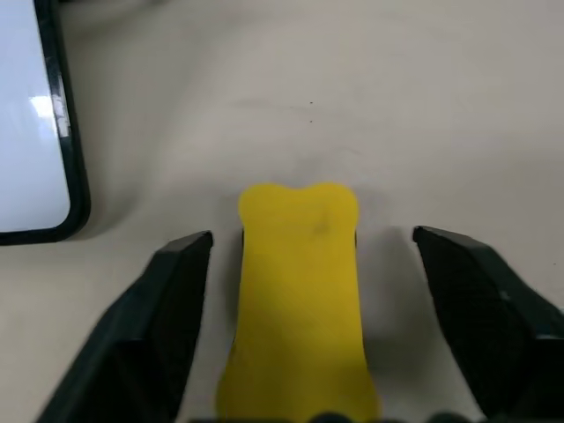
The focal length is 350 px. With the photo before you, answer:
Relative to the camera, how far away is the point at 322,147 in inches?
4.83

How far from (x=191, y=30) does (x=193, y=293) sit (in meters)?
0.098

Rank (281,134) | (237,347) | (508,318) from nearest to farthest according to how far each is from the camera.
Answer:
(508,318), (237,347), (281,134)

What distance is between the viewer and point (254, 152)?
124 millimetres

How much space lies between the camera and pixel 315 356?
8.4 centimetres

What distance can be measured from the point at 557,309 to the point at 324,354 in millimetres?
48

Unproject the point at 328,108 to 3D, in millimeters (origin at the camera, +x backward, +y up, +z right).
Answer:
(-126, 37, 18)

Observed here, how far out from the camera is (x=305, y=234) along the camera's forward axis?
9.8 centimetres

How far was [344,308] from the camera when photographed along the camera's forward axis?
0.090 m

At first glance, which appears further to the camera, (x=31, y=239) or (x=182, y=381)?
(x=31, y=239)

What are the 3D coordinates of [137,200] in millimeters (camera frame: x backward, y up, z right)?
(-114, 4, -46)

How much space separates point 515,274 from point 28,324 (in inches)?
5.11

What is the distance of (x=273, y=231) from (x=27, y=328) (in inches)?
3.16

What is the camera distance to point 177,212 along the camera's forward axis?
114mm

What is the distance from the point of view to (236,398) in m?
0.081

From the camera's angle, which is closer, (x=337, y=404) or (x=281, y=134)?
(x=337, y=404)

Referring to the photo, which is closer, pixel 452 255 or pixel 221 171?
pixel 452 255

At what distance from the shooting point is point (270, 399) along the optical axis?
0.260 feet

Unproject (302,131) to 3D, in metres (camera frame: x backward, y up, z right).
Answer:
(-0.124, 0.028, 0.009)

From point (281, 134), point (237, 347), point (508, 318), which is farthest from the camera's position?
point (281, 134)

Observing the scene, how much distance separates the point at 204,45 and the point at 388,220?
0.091 metres

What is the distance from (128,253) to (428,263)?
0.295 ft

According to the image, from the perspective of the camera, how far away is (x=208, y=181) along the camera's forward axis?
0.389 feet
